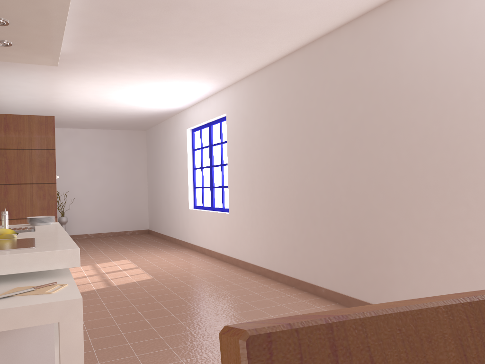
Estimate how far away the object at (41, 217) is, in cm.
397.0
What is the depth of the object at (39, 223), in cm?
397.0
